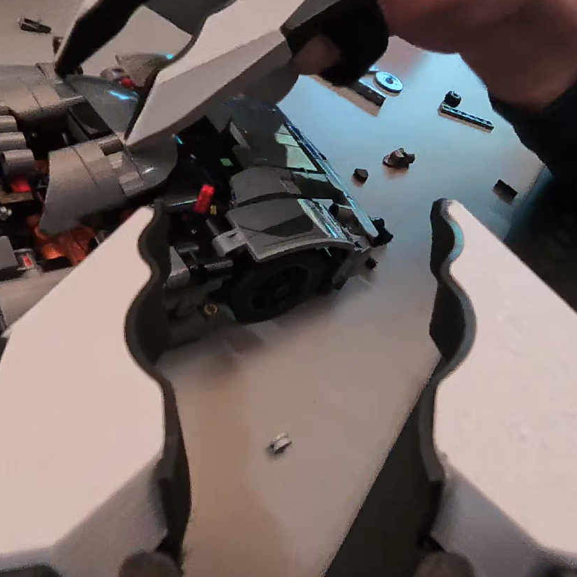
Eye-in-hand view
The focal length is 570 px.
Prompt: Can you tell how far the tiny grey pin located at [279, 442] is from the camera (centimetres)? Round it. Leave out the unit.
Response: 21

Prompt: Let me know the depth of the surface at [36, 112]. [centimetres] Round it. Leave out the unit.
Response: 19

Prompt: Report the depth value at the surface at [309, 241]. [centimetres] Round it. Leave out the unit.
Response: 21

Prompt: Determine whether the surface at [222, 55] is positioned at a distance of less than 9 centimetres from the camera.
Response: no

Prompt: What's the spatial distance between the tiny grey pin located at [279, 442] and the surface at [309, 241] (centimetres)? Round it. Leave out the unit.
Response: 7

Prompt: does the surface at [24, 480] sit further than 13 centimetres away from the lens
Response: no

